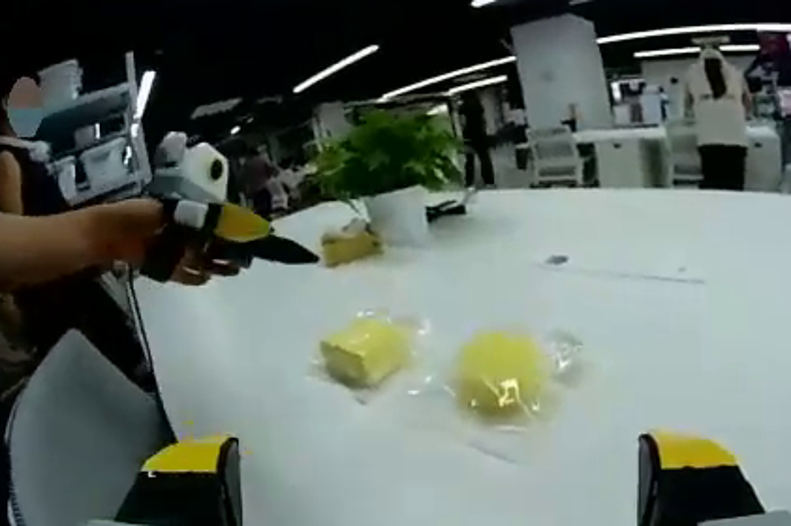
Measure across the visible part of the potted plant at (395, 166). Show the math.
Physical size ≈ 25.3 cm
Edge pixels: (365, 205), (431, 121)
Apparent size = √((431 − 365)² + (205 − 121)²) = 107 px
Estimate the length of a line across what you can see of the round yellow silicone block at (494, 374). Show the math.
Physical size ≈ 8.0 cm
Edge pixels: (457, 374), (547, 374)
Apparent size = 547 − 457 = 90 px
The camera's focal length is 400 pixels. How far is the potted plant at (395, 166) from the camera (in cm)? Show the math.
Depth = focal length × physical size ÷ apparent size = 400 × 25.3 ÷ 107 = 94.6 cm
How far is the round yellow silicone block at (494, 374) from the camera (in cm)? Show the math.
Depth = focal length × physical size ÷ apparent size = 400 × 8.0 ÷ 90 = 35.6 cm
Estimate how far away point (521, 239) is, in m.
0.792
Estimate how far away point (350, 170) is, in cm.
89.2
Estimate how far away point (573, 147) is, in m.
3.268
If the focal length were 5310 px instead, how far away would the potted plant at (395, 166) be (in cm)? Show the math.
Depth = focal length × physical size ÷ apparent size = 5310 × 25.3 ÷ 107 = 1255.5 cm
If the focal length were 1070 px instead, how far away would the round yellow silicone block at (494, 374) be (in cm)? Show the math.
Depth = focal length × physical size ÷ apparent size = 1070 × 8.0 ÷ 90 = 95.1 cm
